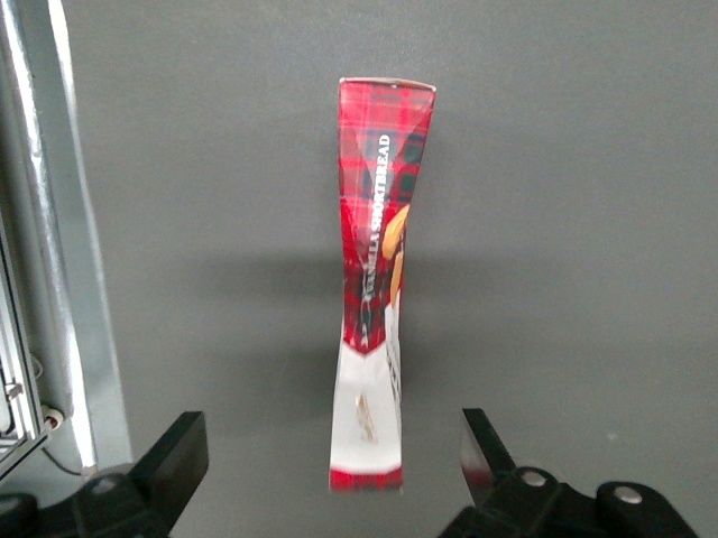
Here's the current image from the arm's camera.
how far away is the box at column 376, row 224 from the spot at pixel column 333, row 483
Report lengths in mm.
141
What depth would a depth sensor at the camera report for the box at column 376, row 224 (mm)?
188
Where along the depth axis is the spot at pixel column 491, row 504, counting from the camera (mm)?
91
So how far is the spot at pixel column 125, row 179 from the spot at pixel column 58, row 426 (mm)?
1111
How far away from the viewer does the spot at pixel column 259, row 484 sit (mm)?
355
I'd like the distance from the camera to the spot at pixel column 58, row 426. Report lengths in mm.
1098
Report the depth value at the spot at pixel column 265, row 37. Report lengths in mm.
267
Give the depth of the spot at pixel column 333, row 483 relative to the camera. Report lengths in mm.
231
